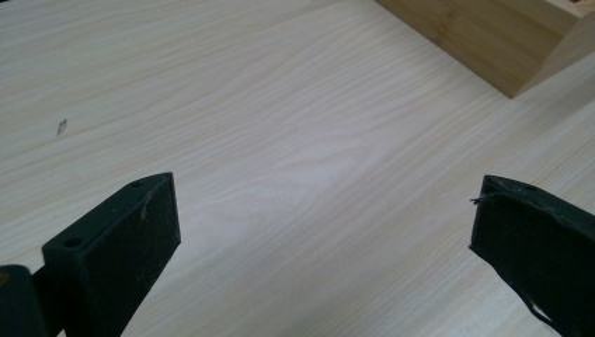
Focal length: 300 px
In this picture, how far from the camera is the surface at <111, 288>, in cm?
6.3 centimeters
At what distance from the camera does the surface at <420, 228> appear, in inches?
7.7 inches
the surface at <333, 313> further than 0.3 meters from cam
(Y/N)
N
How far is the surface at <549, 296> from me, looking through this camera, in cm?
6.9 centimeters
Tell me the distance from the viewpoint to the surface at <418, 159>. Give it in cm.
22.4 centimeters
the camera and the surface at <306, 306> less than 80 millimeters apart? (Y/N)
N
